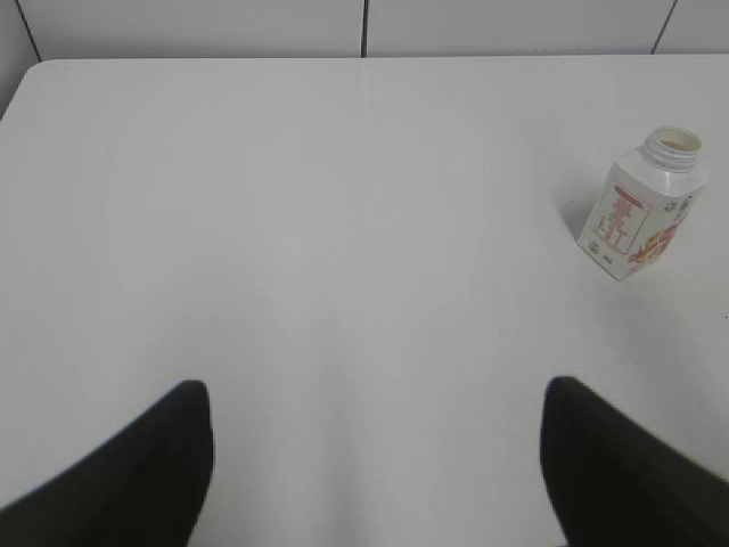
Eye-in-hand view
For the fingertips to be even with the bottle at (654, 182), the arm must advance 26.6 centimetres.
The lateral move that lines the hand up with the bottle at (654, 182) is 18.6 centimetres right.
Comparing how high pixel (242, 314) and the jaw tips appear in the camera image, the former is higher.
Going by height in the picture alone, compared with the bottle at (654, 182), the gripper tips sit lower.
